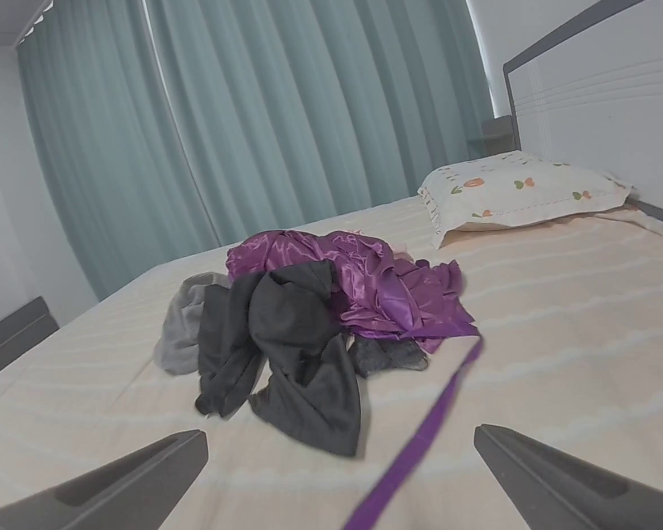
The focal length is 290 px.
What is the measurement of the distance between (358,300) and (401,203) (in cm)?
83.7

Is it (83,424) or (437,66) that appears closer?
(83,424)

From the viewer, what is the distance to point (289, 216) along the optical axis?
1.683 meters

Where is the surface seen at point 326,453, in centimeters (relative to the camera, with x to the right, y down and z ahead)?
(-0.5, 15.8, 21.8)

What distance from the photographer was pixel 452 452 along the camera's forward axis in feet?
0.606

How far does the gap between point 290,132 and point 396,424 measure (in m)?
1.554

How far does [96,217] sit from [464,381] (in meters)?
2.659

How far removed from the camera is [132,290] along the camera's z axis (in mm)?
1168

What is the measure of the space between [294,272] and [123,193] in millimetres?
2111

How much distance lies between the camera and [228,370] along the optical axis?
1.089 feet

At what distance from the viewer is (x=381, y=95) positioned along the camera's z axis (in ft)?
4.442

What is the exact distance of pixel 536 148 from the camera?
0.853 metres

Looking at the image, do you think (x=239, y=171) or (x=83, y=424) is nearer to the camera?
(x=83, y=424)

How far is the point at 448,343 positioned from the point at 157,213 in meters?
2.062

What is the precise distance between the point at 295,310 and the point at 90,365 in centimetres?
56.5

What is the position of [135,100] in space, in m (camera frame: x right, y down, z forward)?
(-1.249, -1.076, 1.554)

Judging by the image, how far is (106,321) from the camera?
0.828 metres

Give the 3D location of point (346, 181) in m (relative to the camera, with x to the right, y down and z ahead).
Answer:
(0.081, -0.447, 1.548)

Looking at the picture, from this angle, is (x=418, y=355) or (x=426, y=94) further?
(x=426, y=94)

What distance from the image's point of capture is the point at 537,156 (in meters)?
0.855

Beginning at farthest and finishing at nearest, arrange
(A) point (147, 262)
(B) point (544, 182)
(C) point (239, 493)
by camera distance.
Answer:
(A) point (147, 262) > (B) point (544, 182) > (C) point (239, 493)

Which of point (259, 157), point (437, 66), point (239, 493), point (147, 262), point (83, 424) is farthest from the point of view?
point (147, 262)

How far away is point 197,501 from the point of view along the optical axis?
193 mm
